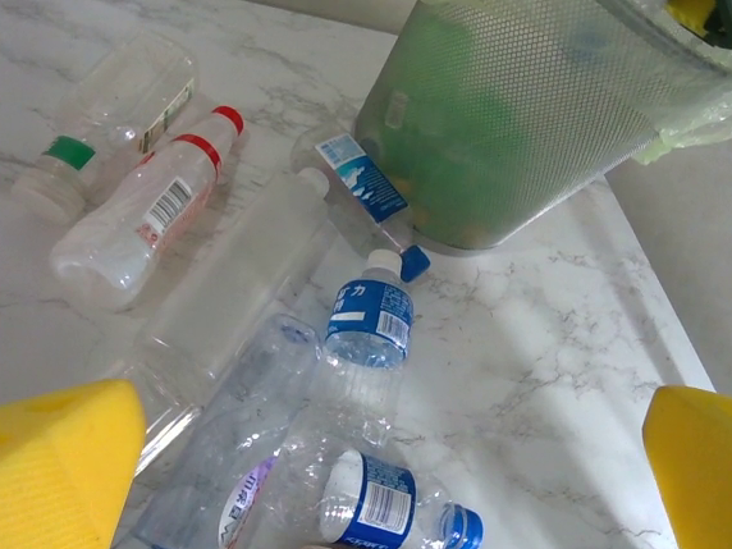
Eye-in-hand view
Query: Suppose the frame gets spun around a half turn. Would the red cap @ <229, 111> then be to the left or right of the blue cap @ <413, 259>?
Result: Right.
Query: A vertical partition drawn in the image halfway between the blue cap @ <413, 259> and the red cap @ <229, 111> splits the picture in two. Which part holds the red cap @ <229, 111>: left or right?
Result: Left.
